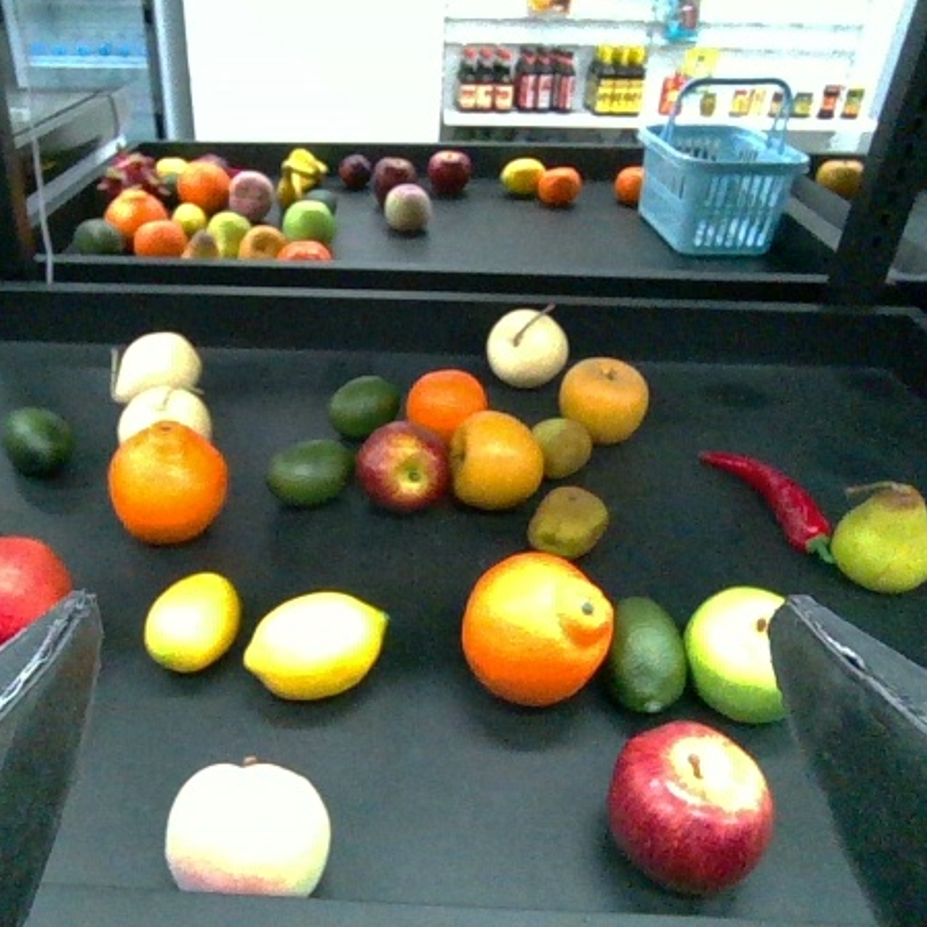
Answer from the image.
How much should the claw move across and up or down to aim at the lemon at (x=316, y=643)? Answer: left: 3.8 cm, down: 30.5 cm
Along the gripper's forward direction, how far do the fingertips have left to the lemon at (x=316, y=643)? Answer: 31.4 cm
